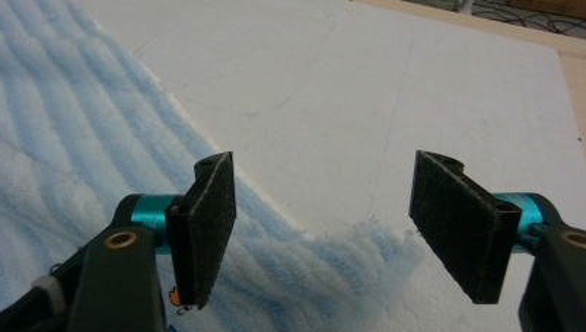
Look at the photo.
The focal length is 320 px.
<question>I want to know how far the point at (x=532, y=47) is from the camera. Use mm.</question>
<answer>~282 mm</answer>
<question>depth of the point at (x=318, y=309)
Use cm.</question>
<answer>~11.9 cm</answer>
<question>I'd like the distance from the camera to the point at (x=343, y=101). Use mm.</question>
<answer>~225 mm</answer>
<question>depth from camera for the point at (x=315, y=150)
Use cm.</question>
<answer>~19.4 cm</answer>
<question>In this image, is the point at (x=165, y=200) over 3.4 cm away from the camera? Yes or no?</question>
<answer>yes</answer>
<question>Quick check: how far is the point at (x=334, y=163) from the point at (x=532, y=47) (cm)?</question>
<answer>~23.7 cm</answer>
